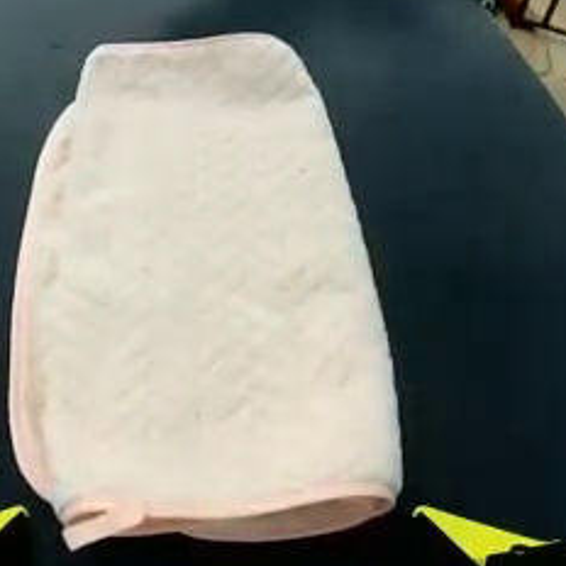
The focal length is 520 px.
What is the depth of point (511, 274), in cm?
30.9
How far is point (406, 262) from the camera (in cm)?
31.3
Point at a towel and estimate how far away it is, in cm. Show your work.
Position in the image: (198, 291)
Edge pixels: (12, 307), (374, 278)
Size in the image = sqrt((374 - 12)**2 + (307 - 278)**2) = 363 px
True size ~ 21.3 cm
Depth = focal length * true size / size in the image = 520 * 21.3 / 363 = 30.5 cm
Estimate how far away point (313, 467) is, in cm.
21.9
